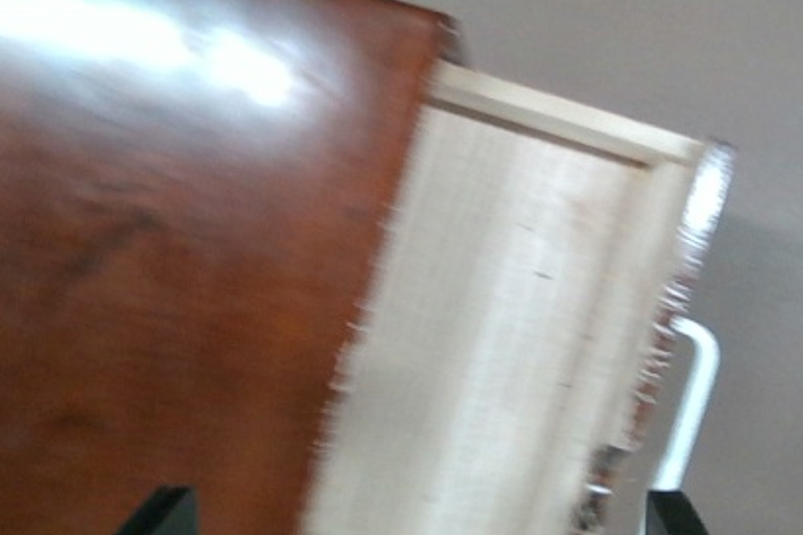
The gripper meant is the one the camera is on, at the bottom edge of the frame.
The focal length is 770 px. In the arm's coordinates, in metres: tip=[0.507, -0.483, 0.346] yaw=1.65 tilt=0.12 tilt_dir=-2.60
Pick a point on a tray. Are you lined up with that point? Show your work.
Tray: at (483, 410)
Spot straight below the gripper: (473, 368)
Offset right in the picture ≈ 0.004 m
Offset up in the picture ≈ -0.022 m
Picture right, in the arm's axes = (cos(yaw), sin(yaw)) = (cos(1.65), sin(1.65)) = (-0.079, 0.997)
Picture up, in the arm's axes = (-sin(yaw), cos(yaw)) = (-0.997, -0.079)
Move = offset right × picture right + offset up × picture up = 0.004 × (-0.079, 0.997) + (-0.022) × (-0.997, -0.079) = (0.022, 0.006) m
Goal = tip + move = (0.507, -0.483) + (0.022, 0.006) = (0.529, -0.477) m
Length of the move = √(0.022² + 0.006²) = 0.023 m
Lined up (within 0.02 m)? 0.023 ≥ 0.02, so no
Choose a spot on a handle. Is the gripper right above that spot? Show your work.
Handle: at (679, 449)
Spot straight below the gripper: (473, 368)
Offset right in the picture ≈ 0.131 m
Offset up in the picture ≈ -0.076 m
Picture right, in the arm's axes = (cos(yaw), sin(yaw)) = (cos(1.65), sin(1.65)) = (-0.079, 0.997)
Picture up, in the arm's axes = (-sin(yaw), cos(yaw)) = (-0.997, -0.079)
Move = offset right × picture right + offset up × picture up = 0.131 × (-0.079, 0.997) + (-0.076) × (-0.997, -0.079) = (0.065, 0.137) m
Goal = tip + move = (0.507, -0.483) + (0.065, 0.137) = (0.572, -0.346) m
Length of the move = √(0.065² + 0.137²) = 0.152 m
Lined up (within 0.02 m)? 0.152 ≥ 0.02, so no
